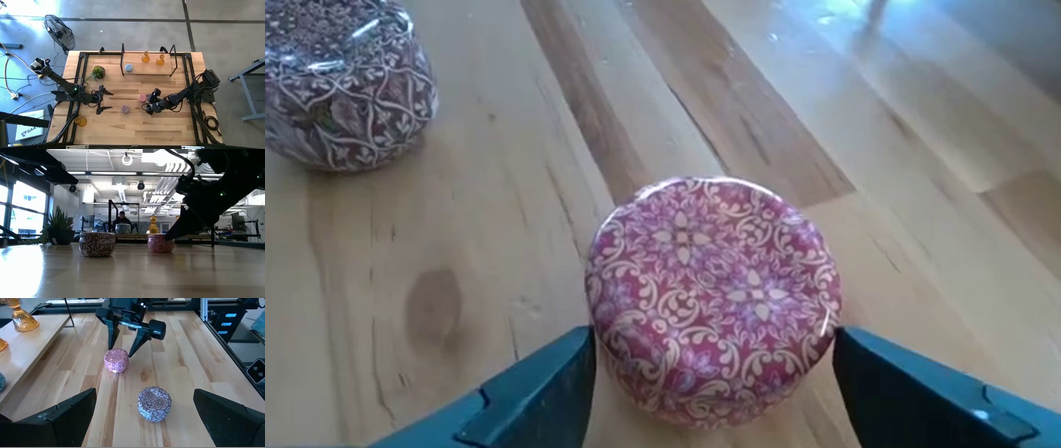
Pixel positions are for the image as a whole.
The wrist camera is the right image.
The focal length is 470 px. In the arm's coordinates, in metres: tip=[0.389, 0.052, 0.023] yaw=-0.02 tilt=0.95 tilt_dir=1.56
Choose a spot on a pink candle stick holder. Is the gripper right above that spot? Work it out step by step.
Pink candle stick holder: pixel (713, 297)
Spot straight below the gripper: (726, 344)
Gap right in the image ≈ -0.003 m
Gap up in the image ≈ 0.008 m
Image right, in the arm's axes = (cos(yaw), sin(yaw)) = (cos(-0.02), sin(-0.02)) = (1.000, -0.020)
Image up, in the arm's axes = (-sin(yaw), cos(yaw)) = (0.020, 1.000)
Move = gap right × image right + gap up × image up = -0.003 × (1.000, -0.020) + 0.008 × (0.020, 1.000) = (-0.003, 0.008) m
New position = tip + move = (0.389, 0.052) + (-0.003, 0.008) = (0.386, 0.060) m
Length of the move = √((-0.003)² + 0.008²) = 0.009 m
Lined up (within 0.02 m)? 0.009 < 0.02, so yes
